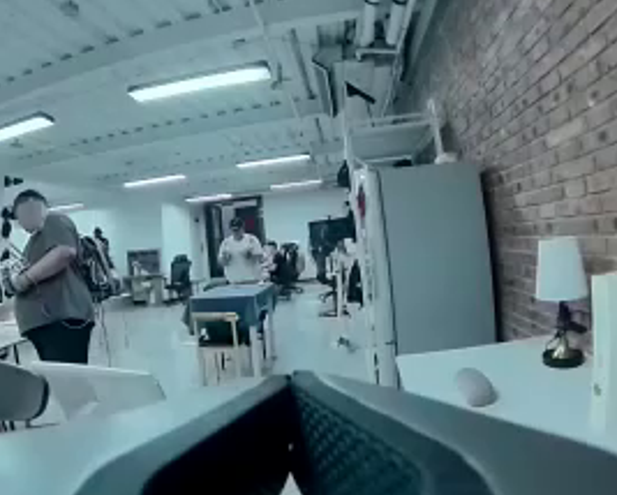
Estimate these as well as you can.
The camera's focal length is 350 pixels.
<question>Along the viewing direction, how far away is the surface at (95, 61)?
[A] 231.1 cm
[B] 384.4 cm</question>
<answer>[A] 231.1 cm</answer>
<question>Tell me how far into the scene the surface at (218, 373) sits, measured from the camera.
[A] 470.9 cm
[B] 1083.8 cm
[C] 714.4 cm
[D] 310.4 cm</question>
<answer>[D] 310.4 cm</answer>
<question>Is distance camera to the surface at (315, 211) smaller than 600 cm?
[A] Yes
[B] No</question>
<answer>[A] Yes</answer>
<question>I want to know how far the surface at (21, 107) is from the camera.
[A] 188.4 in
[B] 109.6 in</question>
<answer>[B] 109.6 in</answer>
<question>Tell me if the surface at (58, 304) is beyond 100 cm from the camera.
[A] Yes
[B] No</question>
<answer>[A] Yes</answer>
